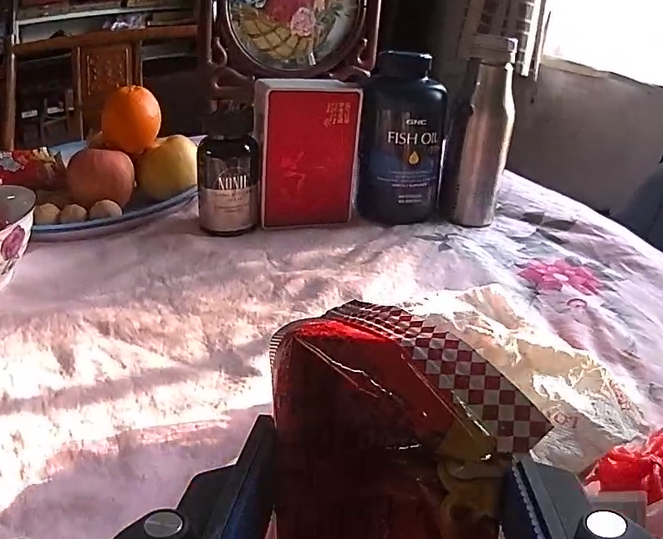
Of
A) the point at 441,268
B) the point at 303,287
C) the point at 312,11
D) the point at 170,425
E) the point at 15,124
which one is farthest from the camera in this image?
the point at 15,124

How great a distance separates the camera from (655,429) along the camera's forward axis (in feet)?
0.88

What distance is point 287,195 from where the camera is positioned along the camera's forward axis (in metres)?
0.51

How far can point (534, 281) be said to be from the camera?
1.461 ft

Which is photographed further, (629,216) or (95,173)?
(629,216)

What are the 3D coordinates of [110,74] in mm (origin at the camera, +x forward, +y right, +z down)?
(1154, -566, -492)

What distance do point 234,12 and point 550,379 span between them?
0.58 meters

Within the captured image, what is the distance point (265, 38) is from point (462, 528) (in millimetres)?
653

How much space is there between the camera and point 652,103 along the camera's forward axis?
111.8 centimetres

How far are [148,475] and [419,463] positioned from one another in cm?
19.2

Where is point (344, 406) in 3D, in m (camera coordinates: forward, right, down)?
(0.103, 0.002, 0.028)

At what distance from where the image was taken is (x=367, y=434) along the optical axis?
0.331 ft

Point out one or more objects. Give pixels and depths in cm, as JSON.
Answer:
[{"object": "crinkled red foil snack bag", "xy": [377, 514], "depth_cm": 9.6}]

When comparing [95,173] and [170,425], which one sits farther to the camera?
[95,173]

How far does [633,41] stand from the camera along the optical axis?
111.5cm

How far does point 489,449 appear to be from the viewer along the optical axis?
0.10 metres

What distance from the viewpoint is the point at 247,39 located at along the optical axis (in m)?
0.62

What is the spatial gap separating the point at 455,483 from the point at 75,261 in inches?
16.86
